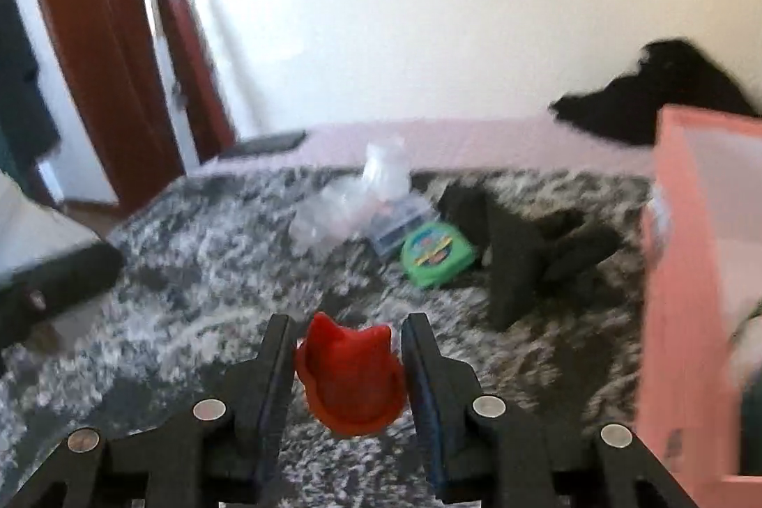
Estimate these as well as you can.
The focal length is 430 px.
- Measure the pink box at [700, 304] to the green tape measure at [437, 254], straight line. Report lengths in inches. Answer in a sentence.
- Measured in 3D, the distance from the pink box to the green tape measure is 9.1 inches.
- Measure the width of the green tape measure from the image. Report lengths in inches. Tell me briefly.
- Measured across, the green tape measure comes to 2.4 inches.
